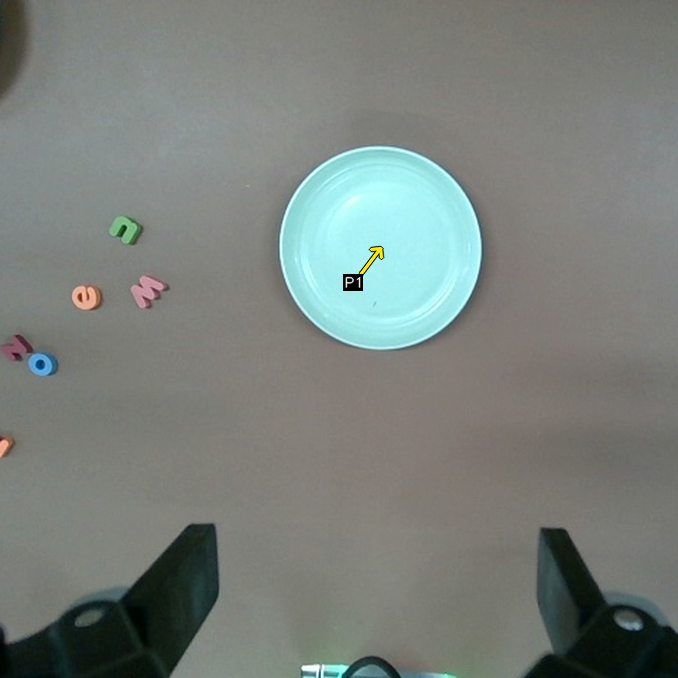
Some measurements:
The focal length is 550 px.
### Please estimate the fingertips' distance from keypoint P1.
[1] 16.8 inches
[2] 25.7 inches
[1]

